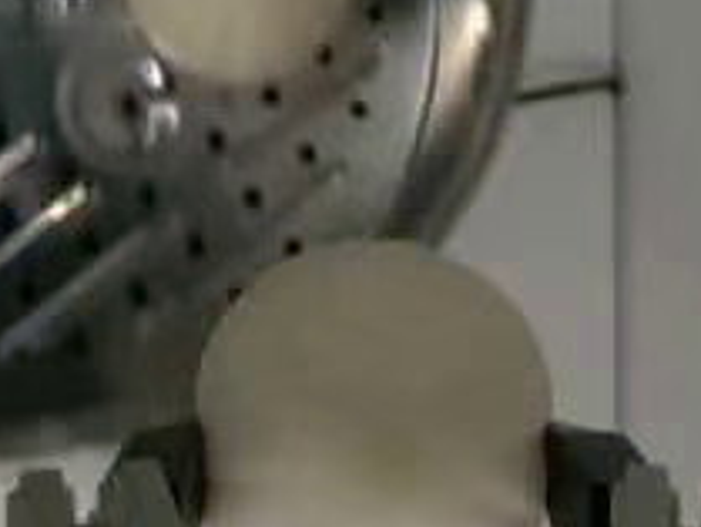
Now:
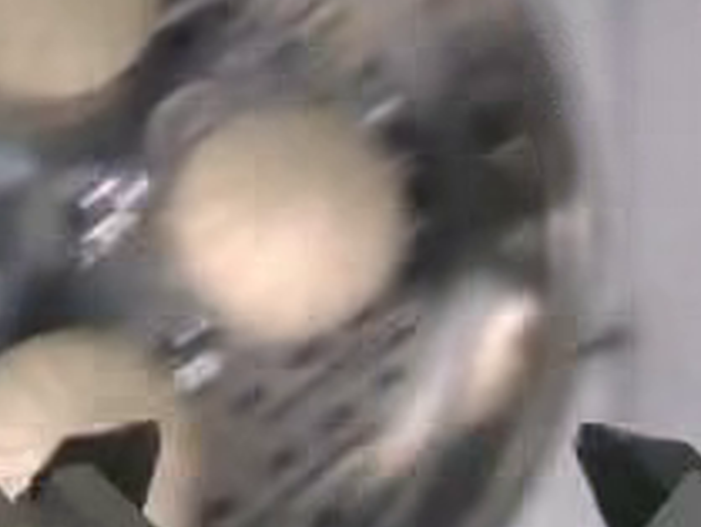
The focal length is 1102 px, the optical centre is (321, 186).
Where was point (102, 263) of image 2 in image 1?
[62, 21]
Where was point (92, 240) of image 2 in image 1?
out of view
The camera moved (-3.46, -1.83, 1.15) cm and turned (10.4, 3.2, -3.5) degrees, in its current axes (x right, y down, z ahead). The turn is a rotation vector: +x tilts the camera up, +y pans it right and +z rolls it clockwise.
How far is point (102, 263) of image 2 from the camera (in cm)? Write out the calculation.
In image 1: (62, 21)
Lens distortion: small
With the camera's turn undone = (62, 21) rotated by (-10.4, -3.2, 3.5) degrees = (4, 204)
Parallax in x = 4 - 102 = -98 px
Pixels from centre = 4 - 321 = -317 px
Depth = (focal length * move right - pixels from centre * move ahead) / parallax = (1102 * (-3.46) - (-317) * 1.15) / (-98) = (-3812.92 - (-364.55)) / (-98) = -3448.37 / (-98) = 35.2 cm
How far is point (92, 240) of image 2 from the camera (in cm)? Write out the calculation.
In image 1: out of view, so can't triangulate
Estimated depth: about 36.0 cm
